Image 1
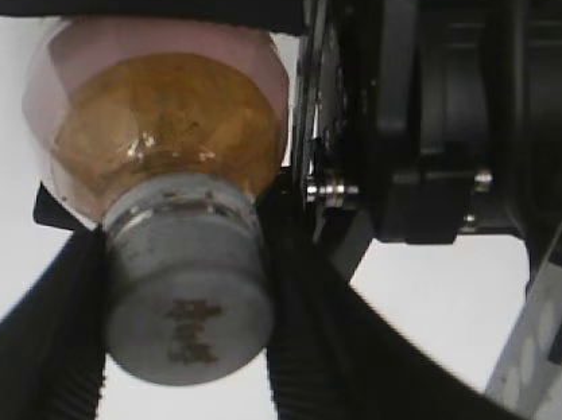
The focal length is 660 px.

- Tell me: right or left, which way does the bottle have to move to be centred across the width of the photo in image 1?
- Right.
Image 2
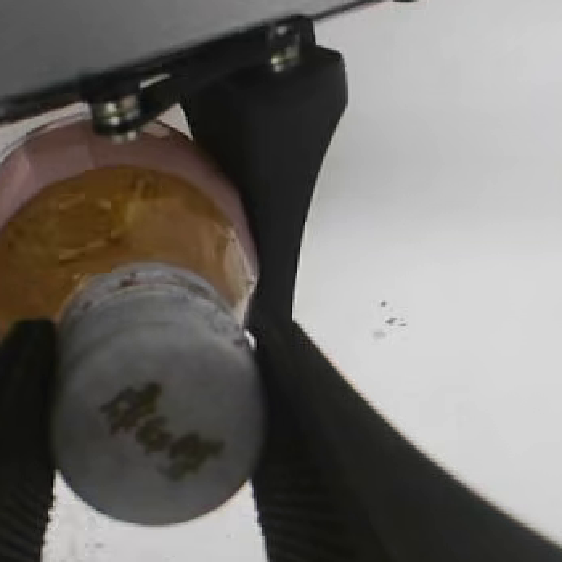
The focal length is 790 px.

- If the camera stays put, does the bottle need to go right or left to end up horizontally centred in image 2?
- Right.
